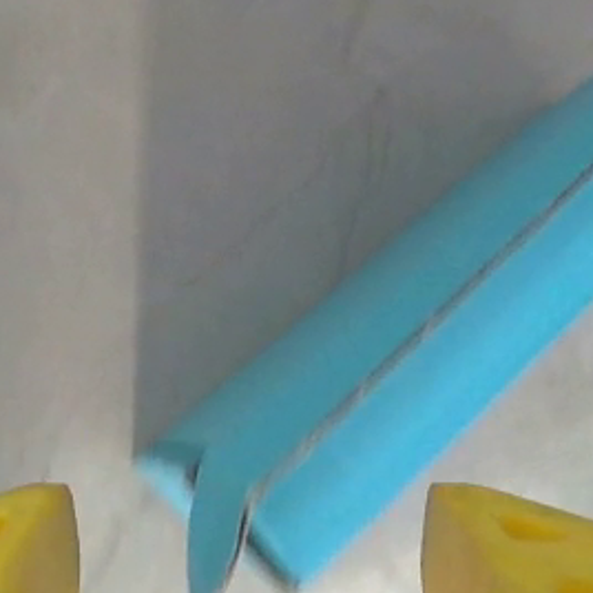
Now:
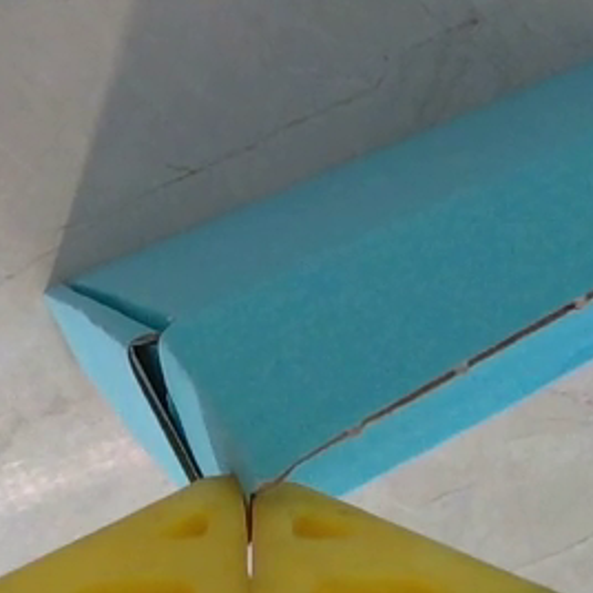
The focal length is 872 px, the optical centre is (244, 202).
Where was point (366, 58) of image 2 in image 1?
[306, 150]
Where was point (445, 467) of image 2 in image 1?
[511, 472]
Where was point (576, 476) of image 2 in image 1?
out of view
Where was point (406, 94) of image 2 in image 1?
[349, 166]
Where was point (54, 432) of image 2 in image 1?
[151, 526]
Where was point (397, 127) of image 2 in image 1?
[352, 194]
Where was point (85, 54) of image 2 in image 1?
[84, 215]
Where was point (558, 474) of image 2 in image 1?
out of view
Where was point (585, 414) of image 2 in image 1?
out of view
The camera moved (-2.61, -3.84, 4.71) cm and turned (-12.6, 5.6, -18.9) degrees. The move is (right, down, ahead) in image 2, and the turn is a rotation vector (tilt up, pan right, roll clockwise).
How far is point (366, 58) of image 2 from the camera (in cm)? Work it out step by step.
Match in image 1: (306, 150)
Lens distortion: small
Corrected for the turn = (306, 150) rotated by (12.6, -5.6, 18.9) degrees = (269, -34)
Shift in x = 269 - 366 = -97 px
Pixels from centre = 269 - 244 = 25 px
Depth = (focal length * move right - pixels from centre * move ahead) / shift = (872 * (-2.61) - 25 * 4.71) / (-97) = (-2275.92 - 117.75) / (-97) = -2393.67 / (-97) = 24.7 cm
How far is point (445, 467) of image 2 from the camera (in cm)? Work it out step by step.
Match in image 1: (511, 472)
Lens distortion: small
Corrected for the turn = (511, 472) rotated by (12.6, -5.6, 18.9) degrees = (347, 325)
Shift in y = 325 - 467 = -142 px
Pixels from centre = 325 - 202 = 123 px
Depth = (focal length * move down - pixels from centre * move ahead) / shift = (872 * (-3.84) - 123 * 4.71) / (-142) = (-3348.48 - 579.33) / (-142) = -3927.81 / (-142) = 27.7 cm
